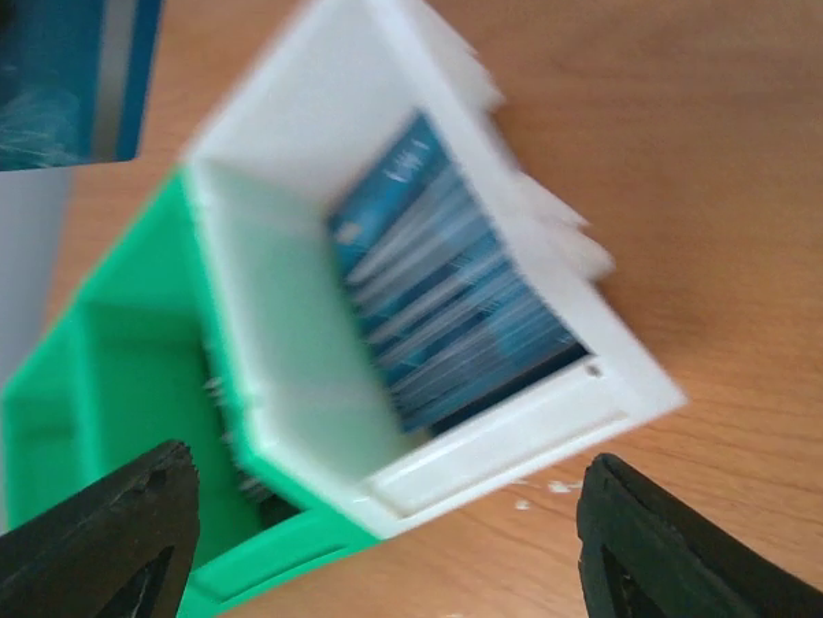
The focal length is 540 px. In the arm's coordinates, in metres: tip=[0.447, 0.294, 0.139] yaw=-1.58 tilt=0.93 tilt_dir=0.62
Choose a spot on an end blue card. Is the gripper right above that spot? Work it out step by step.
End blue card: at (52, 93)
Where the gripper would land: (577, 443)
Gap right in the picture ≈ -0.100 m
Gap up in the picture ≈ 0.100 m
Picture right, in the arm's axes = (cos(yaw), sin(yaw)) = (cos(-1.58), sin(-1.58)) = (-0.009, -1.000)
Picture up, in the arm's axes = (-sin(yaw), cos(yaw)) = (1.000, -0.009)
Move = gap right × picture right + gap up × picture up = -0.100 × (-0.009, -1.000) + 0.100 × (1.000, -0.009) = (0.101, 0.099) m
Target = tip + move = (0.447, 0.294) + (0.101, 0.099) = (0.548, 0.393) m
Distance to move = √(0.101² + 0.099²) = 0.141 m
Lined up (within 0.02 m)? 0.141 ≥ 0.02, so no
